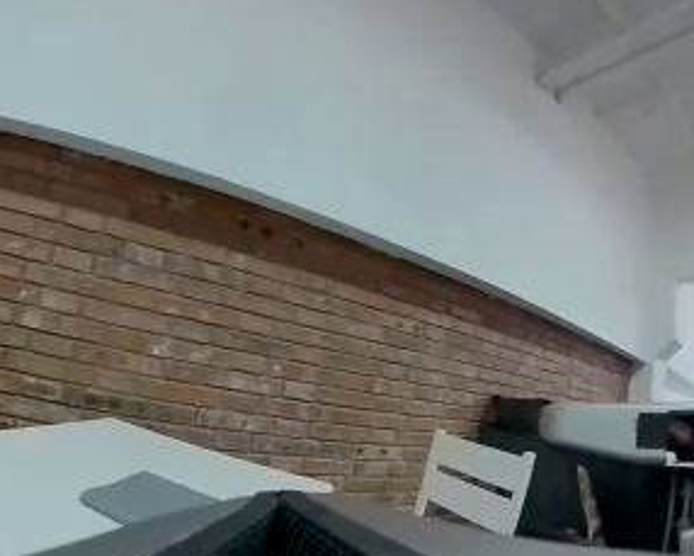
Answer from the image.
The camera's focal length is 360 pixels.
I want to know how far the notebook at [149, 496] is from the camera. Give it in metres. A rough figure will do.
Depth: 0.43 m.
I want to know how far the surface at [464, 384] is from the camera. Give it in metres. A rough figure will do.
Depth: 1.51 m.
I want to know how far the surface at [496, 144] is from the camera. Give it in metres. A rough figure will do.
Depth: 1.61 m.
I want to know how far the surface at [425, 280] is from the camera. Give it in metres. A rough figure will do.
Depth: 1.45 m.
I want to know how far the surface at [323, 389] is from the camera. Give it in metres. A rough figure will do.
Depth: 1.14 m.
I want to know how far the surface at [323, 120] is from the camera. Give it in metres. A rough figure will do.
Depth: 1.11 m.
